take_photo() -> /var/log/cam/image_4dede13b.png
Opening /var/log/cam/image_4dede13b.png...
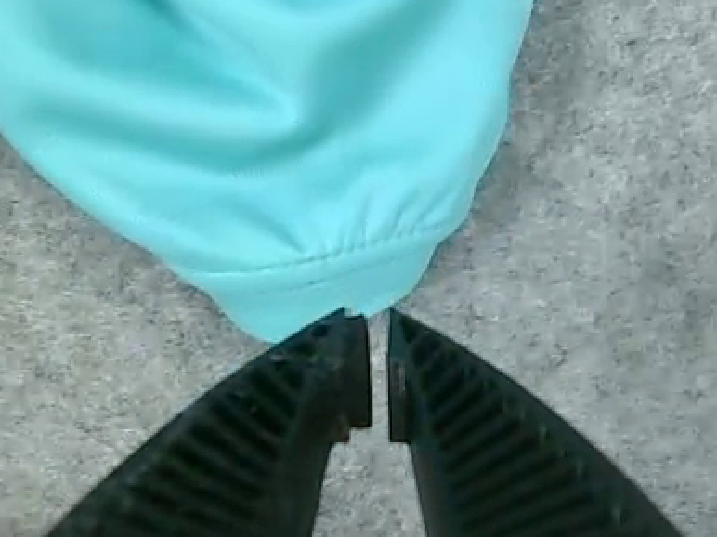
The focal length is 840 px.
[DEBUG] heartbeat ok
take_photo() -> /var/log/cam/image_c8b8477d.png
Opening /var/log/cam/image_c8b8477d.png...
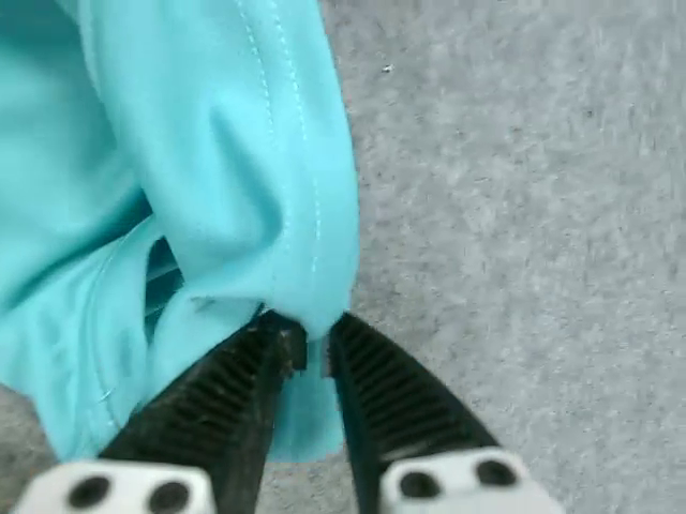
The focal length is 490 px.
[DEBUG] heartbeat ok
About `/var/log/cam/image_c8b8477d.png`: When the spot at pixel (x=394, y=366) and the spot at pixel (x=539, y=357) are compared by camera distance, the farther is the spot at pixel (x=539, y=357).
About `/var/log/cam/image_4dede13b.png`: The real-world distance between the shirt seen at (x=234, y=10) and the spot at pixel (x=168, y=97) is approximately 2.6 centimeters.
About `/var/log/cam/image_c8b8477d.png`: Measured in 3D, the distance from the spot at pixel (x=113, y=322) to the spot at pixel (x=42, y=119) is 6.3 centimeters.
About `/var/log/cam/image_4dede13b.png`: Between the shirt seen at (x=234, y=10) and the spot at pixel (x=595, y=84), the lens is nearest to the shirt seen at (x=234, y=10).
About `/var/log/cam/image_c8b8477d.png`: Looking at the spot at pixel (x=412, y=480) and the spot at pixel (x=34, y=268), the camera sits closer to the spot at pixel (x=412, y=480).
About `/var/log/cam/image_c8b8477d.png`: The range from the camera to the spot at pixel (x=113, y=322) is 14.6 centimeters.
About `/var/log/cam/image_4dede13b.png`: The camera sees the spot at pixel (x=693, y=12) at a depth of 21.7 centimeters.
